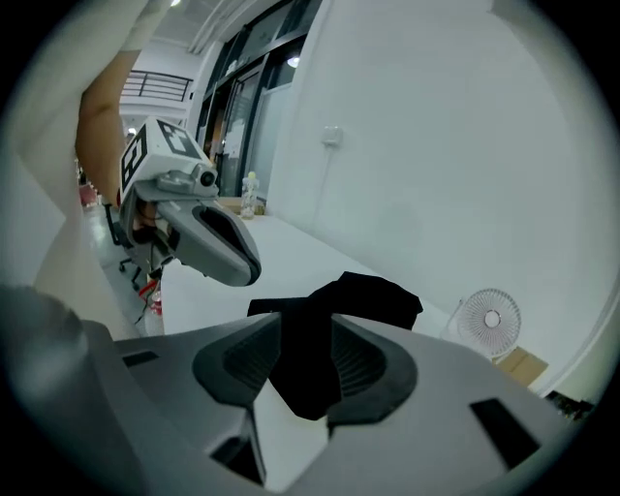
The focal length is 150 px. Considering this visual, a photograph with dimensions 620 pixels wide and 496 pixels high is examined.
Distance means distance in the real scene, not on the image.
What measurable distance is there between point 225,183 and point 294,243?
213.2cm

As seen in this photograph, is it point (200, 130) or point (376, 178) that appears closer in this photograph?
point (376, 178)

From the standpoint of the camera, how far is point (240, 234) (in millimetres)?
149

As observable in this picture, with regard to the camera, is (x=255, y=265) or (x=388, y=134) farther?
(x=388, y=134)

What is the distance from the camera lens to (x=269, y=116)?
4.166ft

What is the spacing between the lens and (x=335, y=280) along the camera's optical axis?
41.7 cm

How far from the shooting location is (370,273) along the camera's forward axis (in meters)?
0.50

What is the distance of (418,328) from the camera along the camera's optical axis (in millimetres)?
283

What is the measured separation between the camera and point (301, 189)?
787mm

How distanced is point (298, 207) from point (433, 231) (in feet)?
2.17

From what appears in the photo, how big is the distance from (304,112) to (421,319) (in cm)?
107.6

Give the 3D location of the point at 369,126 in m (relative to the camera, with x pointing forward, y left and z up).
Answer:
(0.498, -0.263, 0.514)

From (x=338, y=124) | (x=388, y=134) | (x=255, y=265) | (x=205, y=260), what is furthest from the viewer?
(x=338, y=124)

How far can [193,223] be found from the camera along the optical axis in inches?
4.07

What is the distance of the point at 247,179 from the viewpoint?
658mm

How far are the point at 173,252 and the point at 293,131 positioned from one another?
94.3 centimetres

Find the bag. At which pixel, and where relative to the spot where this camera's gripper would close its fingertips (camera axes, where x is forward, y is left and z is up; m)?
[373,295], offset (0.210, -0.159, -0.064)

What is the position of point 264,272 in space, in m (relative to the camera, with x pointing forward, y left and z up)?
(0.378, 0.116, -0.072)
